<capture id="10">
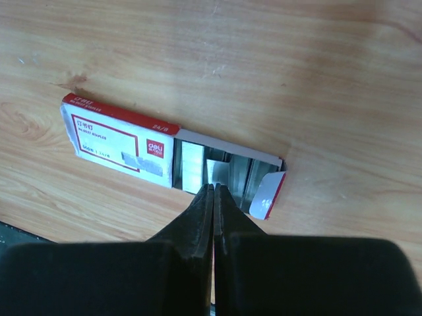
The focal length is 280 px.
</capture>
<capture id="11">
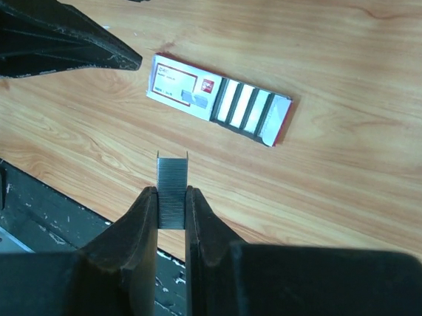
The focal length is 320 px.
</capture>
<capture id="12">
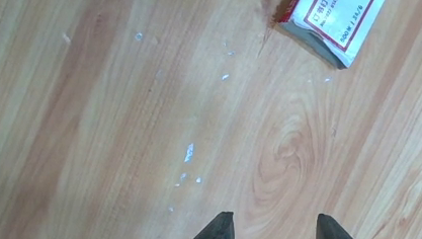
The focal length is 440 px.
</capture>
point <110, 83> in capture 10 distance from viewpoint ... 0.148 m
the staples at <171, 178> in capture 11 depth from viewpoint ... 0.130 m
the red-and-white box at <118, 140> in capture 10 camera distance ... 0.154 m
